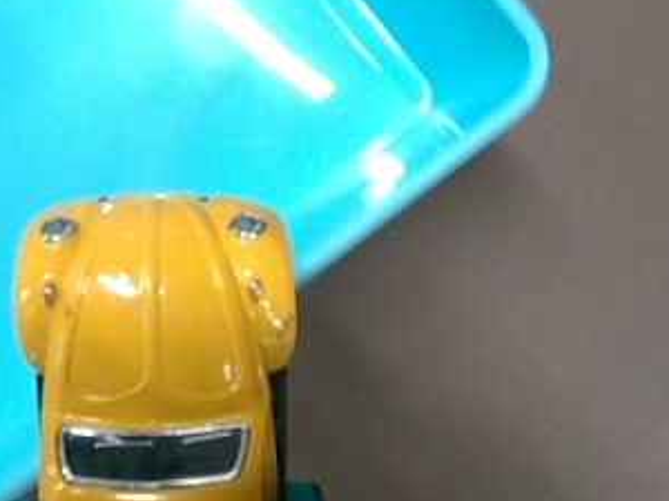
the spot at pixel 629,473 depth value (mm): 326
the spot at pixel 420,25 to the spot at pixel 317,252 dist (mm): 97
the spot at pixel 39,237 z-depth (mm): 145
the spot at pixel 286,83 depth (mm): 309
